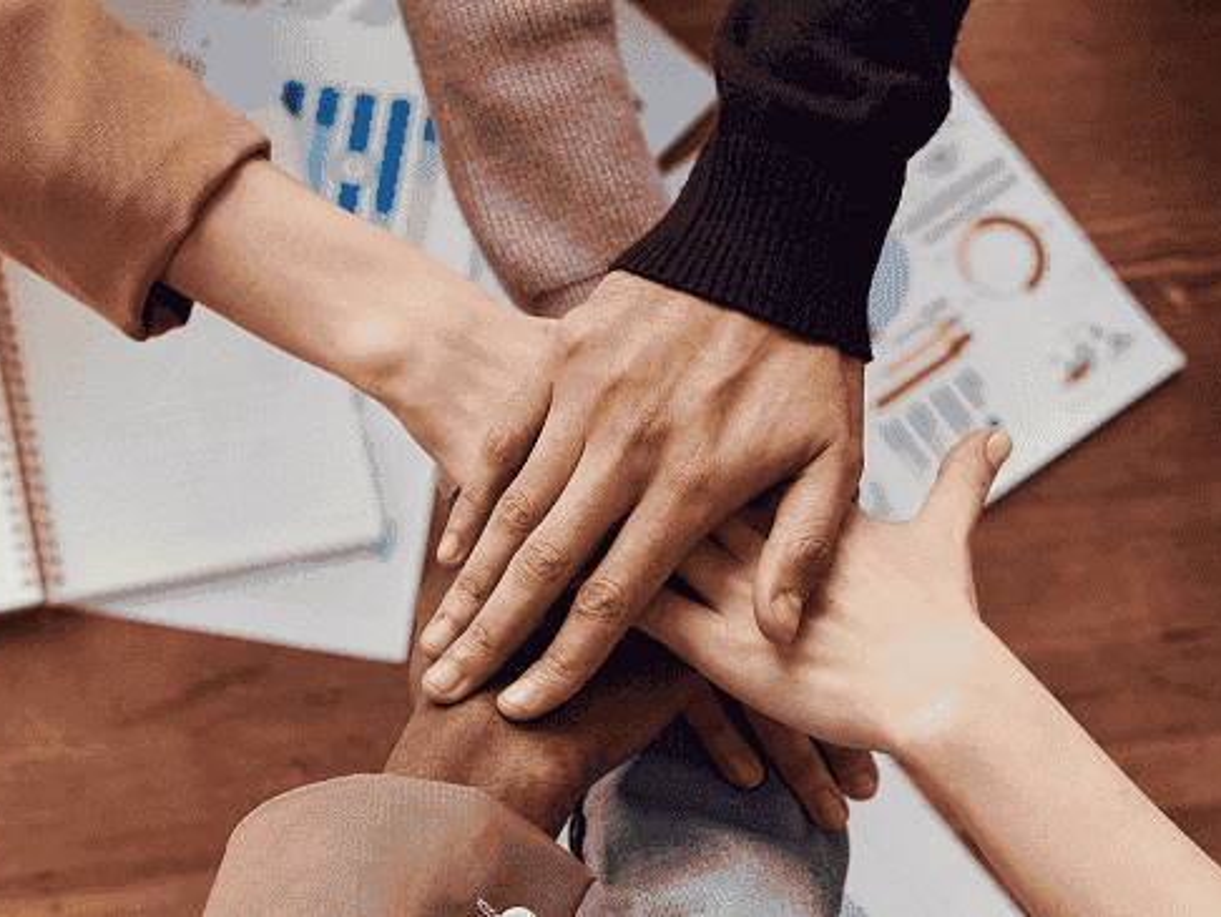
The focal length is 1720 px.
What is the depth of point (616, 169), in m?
0.67
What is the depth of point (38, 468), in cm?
68.3
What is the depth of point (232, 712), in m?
0.68
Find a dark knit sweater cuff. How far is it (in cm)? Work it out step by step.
Pixel: (777, 237)
Endpoints: (641, 237), (883, 249)
Span in the image = √((883 − 641)² + (249 − 237)²) = 242 px
Real span ≈ 8.6 cm
Distance from the camera = focal length × real span / span in the image = 1720 × 8.6 / 242 = 61.1 cm
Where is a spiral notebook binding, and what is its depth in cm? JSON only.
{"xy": [13, 408], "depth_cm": 68.5}
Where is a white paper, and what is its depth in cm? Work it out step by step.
Pixel: (991, 317)
Endpoints: (955, 76), (996, 498)
Span in the image = √((996 − 955)² + (498 − 76)²) = 424 px
Real span ≈ 17.6 cm
Distance from the camera = focal length × real span / span in the image = 1720 × 17.6 / 424 = 71.4 cm
